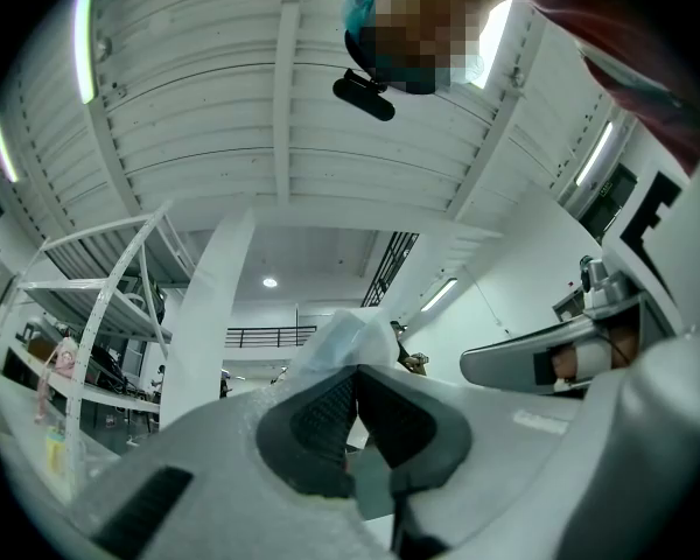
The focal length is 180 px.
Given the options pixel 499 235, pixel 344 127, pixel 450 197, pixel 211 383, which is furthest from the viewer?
pixel 499 235

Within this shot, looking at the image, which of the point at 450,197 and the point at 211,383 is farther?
the point at 450,197

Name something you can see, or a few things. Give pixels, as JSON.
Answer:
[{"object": "packet", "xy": [336, 340]}]

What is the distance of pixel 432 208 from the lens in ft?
7.042

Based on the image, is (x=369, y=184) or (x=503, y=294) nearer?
(x=369, y=184)

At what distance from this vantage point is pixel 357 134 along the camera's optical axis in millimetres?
1343

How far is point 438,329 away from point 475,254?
2.036 m

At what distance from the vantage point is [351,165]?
62.96 inches

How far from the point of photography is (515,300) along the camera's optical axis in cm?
221.5

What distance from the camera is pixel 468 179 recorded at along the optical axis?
1.718m

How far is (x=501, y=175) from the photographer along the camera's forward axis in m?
1.668

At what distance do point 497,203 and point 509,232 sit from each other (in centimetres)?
62.5

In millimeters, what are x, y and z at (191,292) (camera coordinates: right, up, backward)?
(-916, -70, -818)

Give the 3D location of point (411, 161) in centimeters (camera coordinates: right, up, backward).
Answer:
(64.4, 125.8, -159.6)

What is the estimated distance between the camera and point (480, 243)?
283.3 cm

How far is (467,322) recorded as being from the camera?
3.202 meters

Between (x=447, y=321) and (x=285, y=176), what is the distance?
13.720 feet

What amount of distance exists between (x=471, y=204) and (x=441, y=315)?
2.753m
